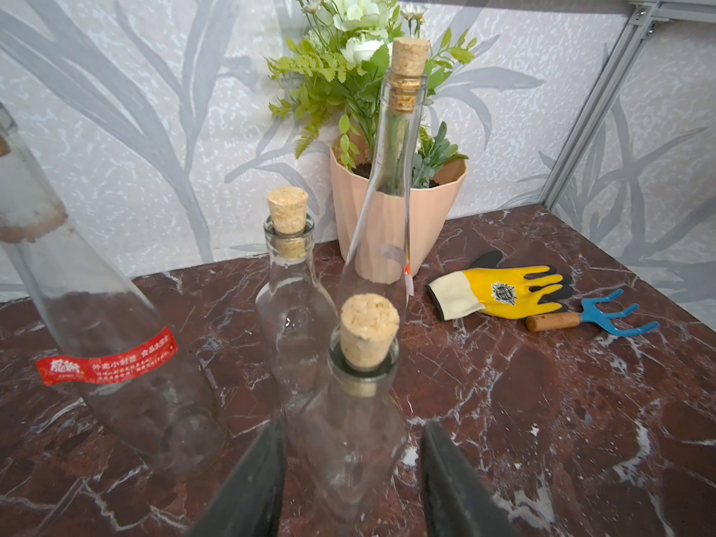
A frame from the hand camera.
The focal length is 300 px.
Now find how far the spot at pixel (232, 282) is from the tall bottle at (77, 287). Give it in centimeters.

33.6 cm

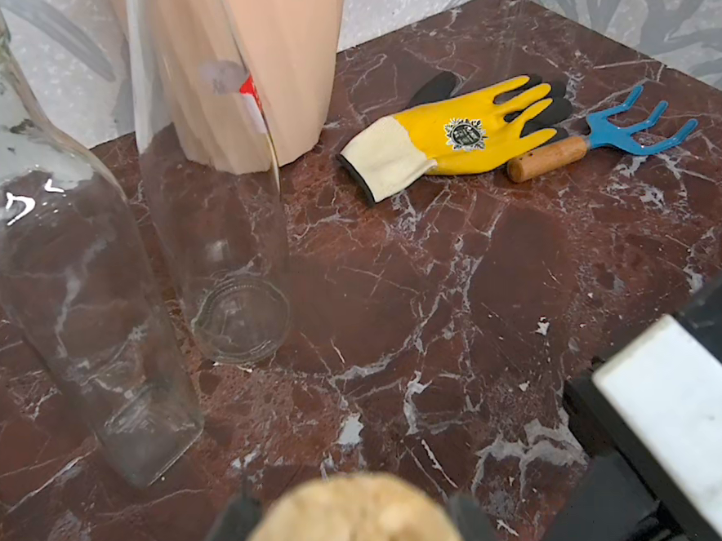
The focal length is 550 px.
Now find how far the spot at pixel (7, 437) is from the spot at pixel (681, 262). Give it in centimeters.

49.8 cm

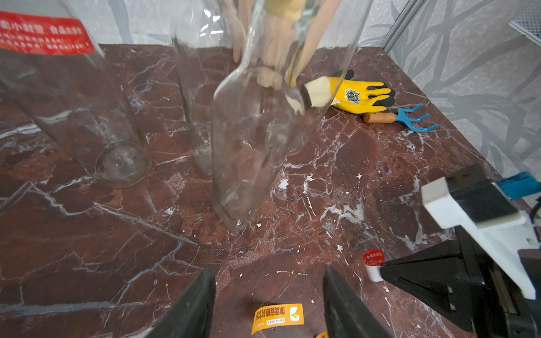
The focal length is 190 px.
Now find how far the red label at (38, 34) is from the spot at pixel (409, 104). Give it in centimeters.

69.0 cm

